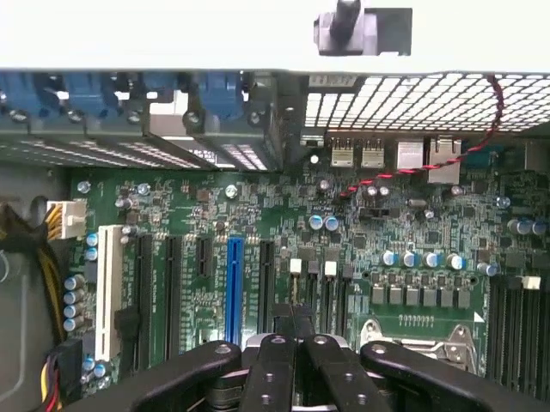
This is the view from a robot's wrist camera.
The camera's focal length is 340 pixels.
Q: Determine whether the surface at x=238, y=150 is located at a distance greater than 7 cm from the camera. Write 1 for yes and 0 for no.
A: 1
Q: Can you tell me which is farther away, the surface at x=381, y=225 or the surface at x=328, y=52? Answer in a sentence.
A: Between the surface at x=381, y=225 and the surface at x=328, y=52, the one lying at greater depth is the surface at x=381, y=225.
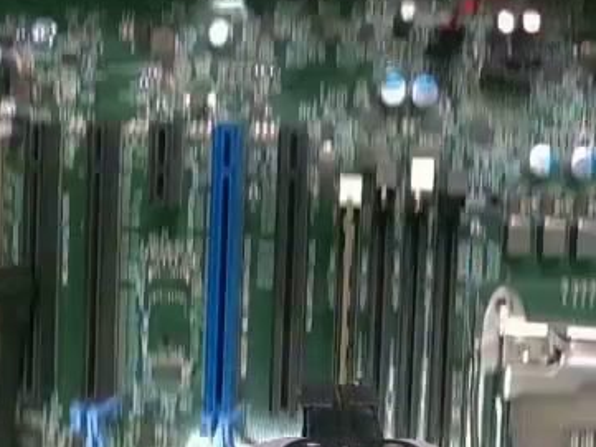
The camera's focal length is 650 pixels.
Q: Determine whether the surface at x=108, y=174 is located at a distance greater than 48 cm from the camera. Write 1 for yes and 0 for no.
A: 0
